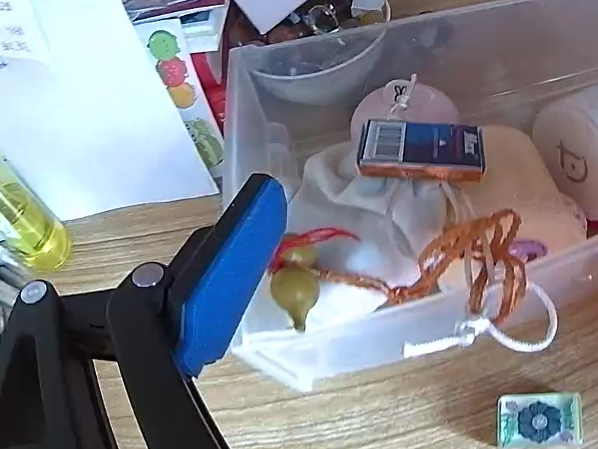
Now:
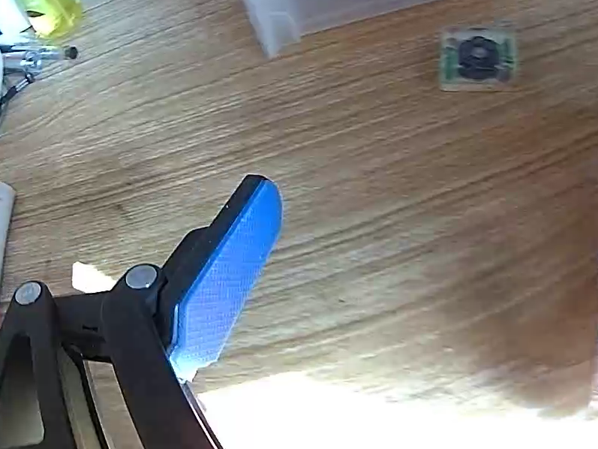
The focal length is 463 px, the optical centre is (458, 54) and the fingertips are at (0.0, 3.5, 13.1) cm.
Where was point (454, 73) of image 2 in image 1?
[513, 438]
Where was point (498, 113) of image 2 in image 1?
out of view
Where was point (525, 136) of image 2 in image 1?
out of view
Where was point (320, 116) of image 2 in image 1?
out of view
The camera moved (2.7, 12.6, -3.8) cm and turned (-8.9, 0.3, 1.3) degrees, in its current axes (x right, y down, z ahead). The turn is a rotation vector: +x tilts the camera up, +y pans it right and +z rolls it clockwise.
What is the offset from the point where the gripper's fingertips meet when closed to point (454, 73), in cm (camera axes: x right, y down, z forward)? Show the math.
In image 1: (513, 438)
Lens distortion: too large to triangulate
Depth ~ 19.8 cm
Right of the camera = (x - centre x) * depth / focal length = (454 - 458) * 19.8 / 463 = -0.2 cm
Down from the camera = (y - centre y) * depth / focal length = (73 - 54) * 19.8 / 463 = 0.8 cm
From the fingertips = (right, down, depth) - fingertips = (-0.2, 0.8, 19.8) - (0.0, 3.5, 13.1) = (-0.2, -2.7, 6.7) cm
Between the fingers? no
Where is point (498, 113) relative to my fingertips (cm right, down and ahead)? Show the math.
In image 1: out of view, so can't triangulate
Depth ~ 19.5 cm
Right of the camera = (x - centre x) * depth / focal length = (498 - 458) * 19.5 / 463 = 1.7 cm
Down from the camera = (y - centre y) * depth / focal length = (113 - 54) * 19.5 / 463 = 2.5 cm
From the fingertips = (right, down, depth) - fingertips = (1.7, 2.5, 19.5) - (0.0, 3.5, 13.1) = (1.7, -1.0, 6.4) cm
Between the fingers? no
